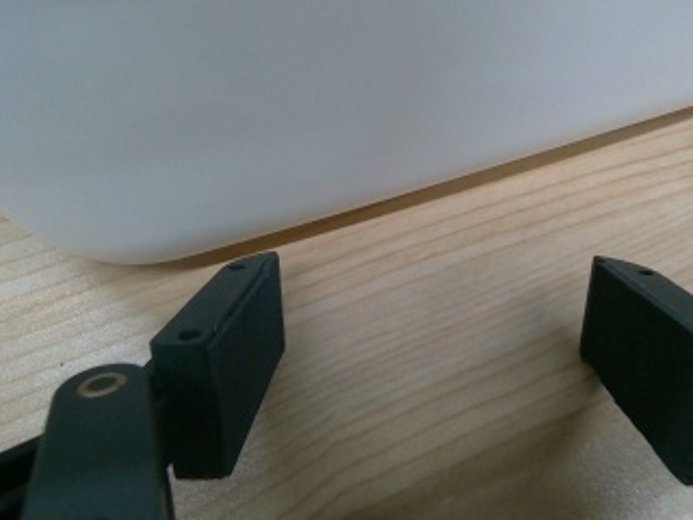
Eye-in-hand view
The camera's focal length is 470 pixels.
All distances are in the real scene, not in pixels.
From the point at (5, 412), how far is the point at (613, 87)? Answer: 15.1 cm
At what distance from the camera does the point at (122, 217) appear? Answer: 9.7 cm
depth of the point at (613, 87) Answer: 10.2 cm
Give the range difference of the point at (646, 261) relative to the point at (100, 22). Answer: 4.3 cm
Please compute the straight-line distance between the point at (100, 22) and the point at (122, 217). Answer: 4.0 cm
What depth would a depth sensor at the camera report for the point at (492, 163)? Answer: 11.2 cm
